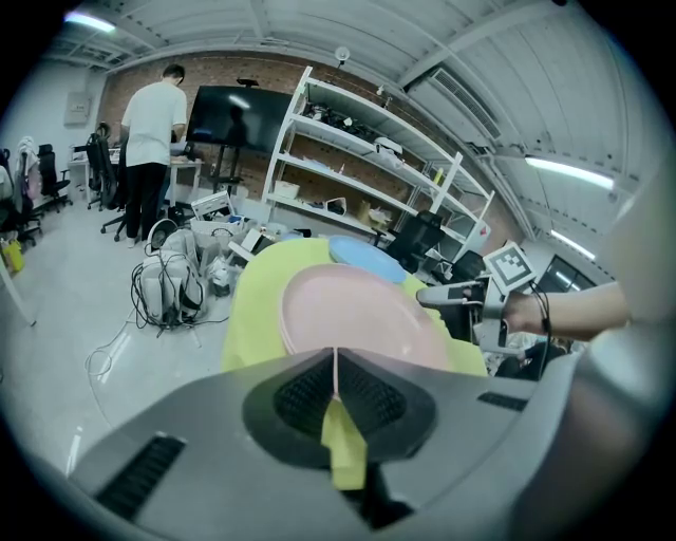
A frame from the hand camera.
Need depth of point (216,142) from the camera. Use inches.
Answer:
48.8 in.
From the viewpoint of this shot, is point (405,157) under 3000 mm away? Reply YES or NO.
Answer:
YES.
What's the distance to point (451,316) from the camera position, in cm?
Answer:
23.7 cm.
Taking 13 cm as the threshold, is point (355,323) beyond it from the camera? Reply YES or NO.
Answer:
YES.
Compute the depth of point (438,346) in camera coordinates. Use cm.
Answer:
20.9 cm.
